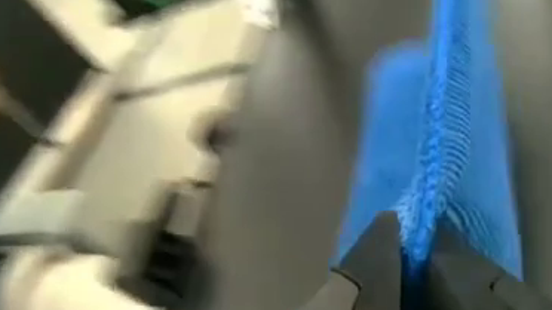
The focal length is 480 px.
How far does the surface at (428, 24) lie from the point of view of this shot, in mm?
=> 406 mm
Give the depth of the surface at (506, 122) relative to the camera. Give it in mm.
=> 301 mm
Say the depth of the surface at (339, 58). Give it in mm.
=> 436 mm
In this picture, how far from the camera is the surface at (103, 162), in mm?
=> 2103 mm
